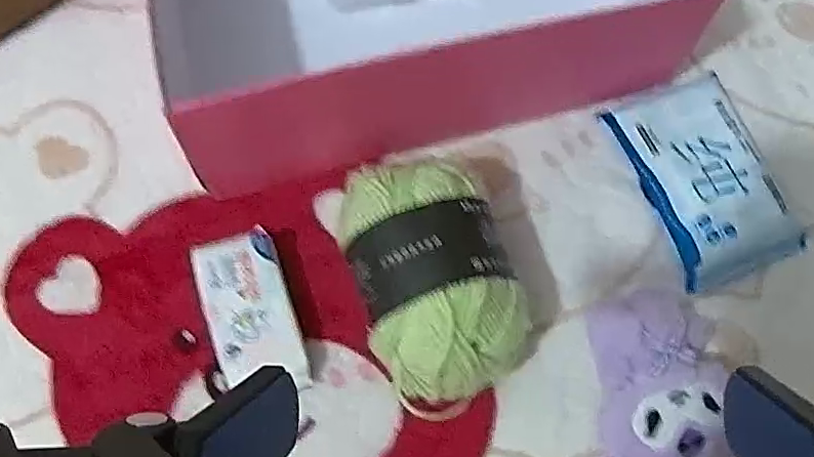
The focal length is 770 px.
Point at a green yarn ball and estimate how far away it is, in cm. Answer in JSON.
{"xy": [438, 273], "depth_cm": 33.7}
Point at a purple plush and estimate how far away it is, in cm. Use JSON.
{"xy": [657, 398], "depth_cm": 35.6}
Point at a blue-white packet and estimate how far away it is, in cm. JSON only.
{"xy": [704, 192], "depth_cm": 42.0}
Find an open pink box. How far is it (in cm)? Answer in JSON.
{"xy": [433, 100], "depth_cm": 38.0}
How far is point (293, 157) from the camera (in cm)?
38.6
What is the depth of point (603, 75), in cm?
42.1
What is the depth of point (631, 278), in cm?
42.0
